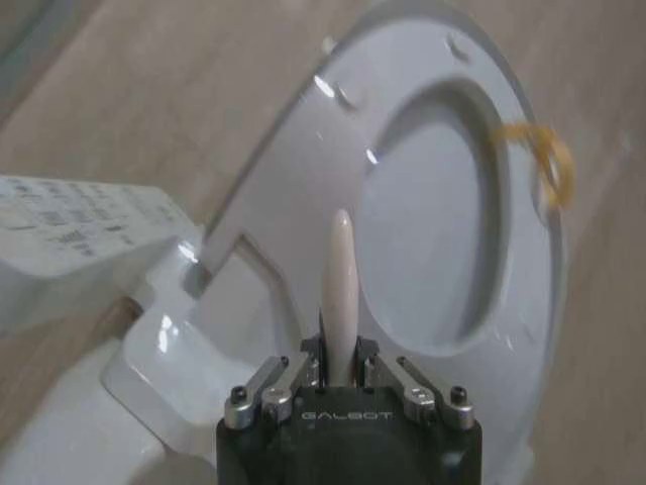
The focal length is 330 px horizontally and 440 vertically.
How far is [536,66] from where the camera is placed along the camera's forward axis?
2.669ft

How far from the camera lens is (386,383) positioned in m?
0.15

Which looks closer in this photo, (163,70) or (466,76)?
(466,76)

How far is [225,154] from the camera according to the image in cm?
66.6

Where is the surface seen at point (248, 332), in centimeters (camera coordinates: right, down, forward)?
(-8.0, 6.9, 35.0)

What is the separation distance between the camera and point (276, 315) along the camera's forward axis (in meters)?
0.35

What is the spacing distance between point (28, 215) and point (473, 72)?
1.643 feet

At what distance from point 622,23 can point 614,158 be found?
0.27 meters

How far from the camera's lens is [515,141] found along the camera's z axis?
464 millimetres

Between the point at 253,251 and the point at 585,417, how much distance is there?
26.81 inches

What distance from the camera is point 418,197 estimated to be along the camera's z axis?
0.46 m

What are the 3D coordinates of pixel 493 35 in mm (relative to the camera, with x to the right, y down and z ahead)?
(403, -376, 775)

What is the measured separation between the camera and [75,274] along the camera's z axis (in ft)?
0.65

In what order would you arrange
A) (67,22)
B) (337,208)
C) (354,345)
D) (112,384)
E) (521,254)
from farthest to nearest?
1. (67,22)
2. (521,254)
3. (337,208)
4. (112,384)
5. (354,345)

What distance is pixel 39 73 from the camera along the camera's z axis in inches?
23.15

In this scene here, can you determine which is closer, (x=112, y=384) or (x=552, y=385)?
(x=112, y=384)

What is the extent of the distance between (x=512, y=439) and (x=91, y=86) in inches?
31.25

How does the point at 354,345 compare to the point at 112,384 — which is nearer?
the point at 354,345

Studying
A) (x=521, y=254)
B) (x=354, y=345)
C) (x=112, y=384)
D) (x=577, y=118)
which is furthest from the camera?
(x=577, y=118)

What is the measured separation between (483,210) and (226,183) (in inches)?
18.65

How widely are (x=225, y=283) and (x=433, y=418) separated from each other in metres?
0.26

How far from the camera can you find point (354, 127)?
0.35 m

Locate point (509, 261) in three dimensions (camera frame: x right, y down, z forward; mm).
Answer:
(234, 14, 412)
